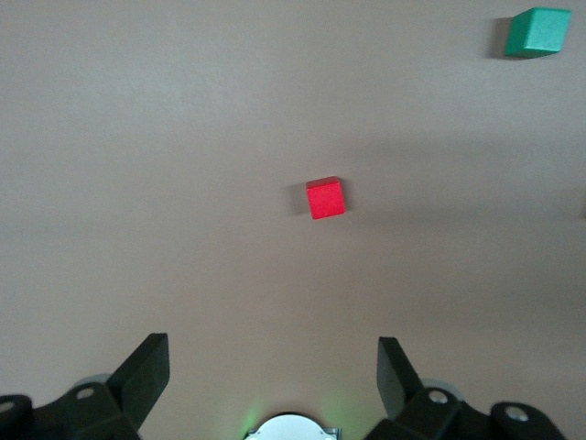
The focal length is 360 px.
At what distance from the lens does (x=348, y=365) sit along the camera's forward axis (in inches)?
26.41

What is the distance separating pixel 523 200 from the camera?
572 millimetres

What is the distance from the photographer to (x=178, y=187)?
1.863 ft

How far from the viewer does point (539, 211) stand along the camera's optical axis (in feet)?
1.896

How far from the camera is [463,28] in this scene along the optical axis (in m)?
0.496

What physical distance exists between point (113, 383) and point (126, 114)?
1.675 feet

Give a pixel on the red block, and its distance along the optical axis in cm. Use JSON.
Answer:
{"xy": [325, 198], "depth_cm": 52.4}

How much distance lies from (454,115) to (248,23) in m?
0.330

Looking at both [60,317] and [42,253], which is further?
[60,317]

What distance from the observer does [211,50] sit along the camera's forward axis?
0.506 m

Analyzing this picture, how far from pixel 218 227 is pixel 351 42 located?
13.63 inches

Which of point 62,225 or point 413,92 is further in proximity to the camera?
point 62,225

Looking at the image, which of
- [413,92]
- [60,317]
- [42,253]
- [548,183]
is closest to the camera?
[413,92]

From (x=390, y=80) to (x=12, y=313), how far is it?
76.4 cm

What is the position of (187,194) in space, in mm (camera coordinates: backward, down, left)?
(-571, -47, 175)

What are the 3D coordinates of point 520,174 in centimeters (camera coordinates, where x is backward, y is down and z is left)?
(-55.9, -7.8, -35.7)

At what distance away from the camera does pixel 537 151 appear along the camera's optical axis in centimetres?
54.8

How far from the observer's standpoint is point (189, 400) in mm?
700
